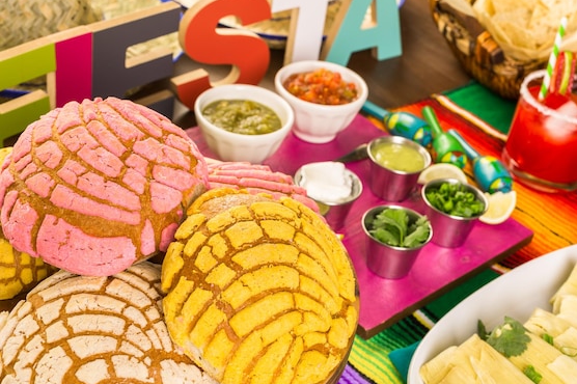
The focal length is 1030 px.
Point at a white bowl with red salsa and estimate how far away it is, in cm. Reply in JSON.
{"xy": [321, 98], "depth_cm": 92.2}
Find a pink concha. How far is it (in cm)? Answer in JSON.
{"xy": [255, 181], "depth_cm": 68.0}
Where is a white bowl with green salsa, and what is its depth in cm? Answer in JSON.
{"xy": [243, 121], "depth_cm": 87.6}
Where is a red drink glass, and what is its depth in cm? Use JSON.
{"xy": [556, 134], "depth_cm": 92.6}
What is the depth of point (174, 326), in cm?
60.4
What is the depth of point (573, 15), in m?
0.992
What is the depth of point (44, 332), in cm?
59.7
